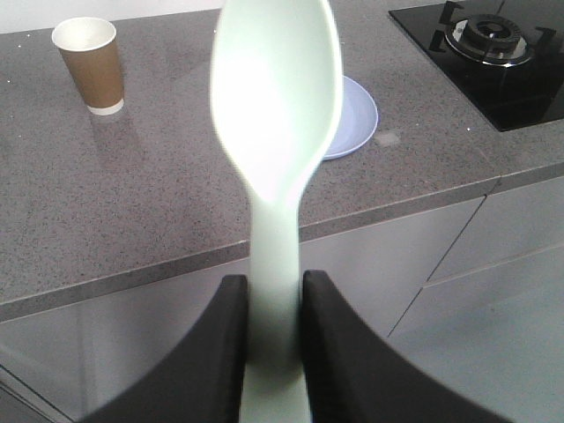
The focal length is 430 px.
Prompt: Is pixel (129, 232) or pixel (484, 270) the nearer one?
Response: pixel (129, 232)

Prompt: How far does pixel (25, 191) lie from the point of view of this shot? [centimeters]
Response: 61cm

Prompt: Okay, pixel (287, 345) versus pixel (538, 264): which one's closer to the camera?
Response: pixel (287, 345)

